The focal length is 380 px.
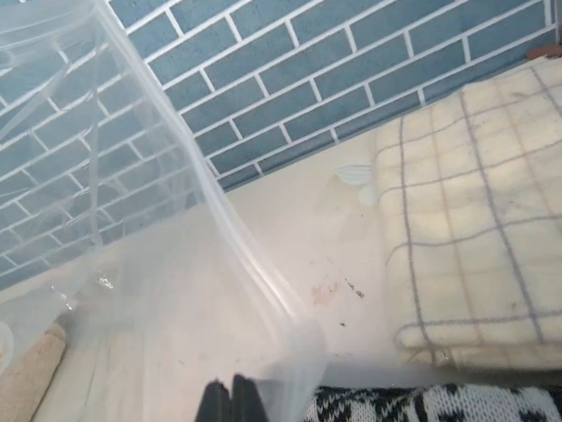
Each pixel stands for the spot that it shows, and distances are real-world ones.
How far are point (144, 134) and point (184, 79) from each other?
0.108 metres

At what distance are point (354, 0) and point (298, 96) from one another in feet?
0.425

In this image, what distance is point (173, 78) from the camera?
504 mm

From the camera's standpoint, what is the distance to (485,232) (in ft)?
1.078

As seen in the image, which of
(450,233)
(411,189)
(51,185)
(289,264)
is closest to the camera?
(450,233)

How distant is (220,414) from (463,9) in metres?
0.531

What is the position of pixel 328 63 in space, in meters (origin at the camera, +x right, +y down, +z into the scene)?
(0.059, -0.182, 0.506)

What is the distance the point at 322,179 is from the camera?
0.523 meters

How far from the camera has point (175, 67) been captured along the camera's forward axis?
0.493m

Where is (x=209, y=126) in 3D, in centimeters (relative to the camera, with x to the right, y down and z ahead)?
(-10.9, -11.8, 55.5)

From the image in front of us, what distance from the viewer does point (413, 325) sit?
1.005 feet

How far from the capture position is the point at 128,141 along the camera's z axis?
0.556m

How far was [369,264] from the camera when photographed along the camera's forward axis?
406 mm

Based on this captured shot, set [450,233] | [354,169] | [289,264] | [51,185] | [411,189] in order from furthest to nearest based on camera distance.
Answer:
[51,185]
[354,169]
[289,264]
[411,189]
[450,233]

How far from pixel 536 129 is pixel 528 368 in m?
0.188

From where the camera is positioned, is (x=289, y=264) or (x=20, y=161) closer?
(x=289, y=264)

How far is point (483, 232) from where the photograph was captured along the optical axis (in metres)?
0.329

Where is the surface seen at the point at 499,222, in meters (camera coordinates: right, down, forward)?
(0.165, 0.006, 0.330)

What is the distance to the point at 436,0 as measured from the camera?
471mm

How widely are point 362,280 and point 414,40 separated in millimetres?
293

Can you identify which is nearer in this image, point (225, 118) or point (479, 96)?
point (479, 96)

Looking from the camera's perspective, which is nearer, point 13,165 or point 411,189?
point 411,189

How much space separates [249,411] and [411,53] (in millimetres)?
512
